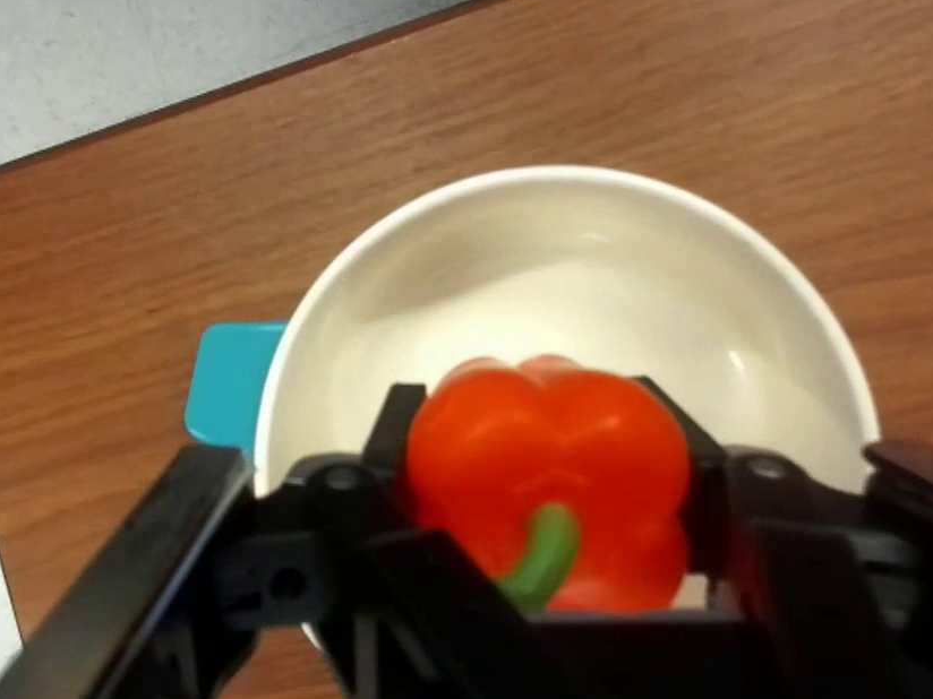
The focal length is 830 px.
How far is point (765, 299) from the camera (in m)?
0.175
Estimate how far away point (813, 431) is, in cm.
17.2
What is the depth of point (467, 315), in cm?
23.1
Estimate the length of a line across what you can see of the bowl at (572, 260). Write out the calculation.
Real size ≈ 11.0 cm
Opposite edges: (285, 329), (841, 328)
Size in pixels = √((841 − 285)² + (329 − 328)²) = 556 px
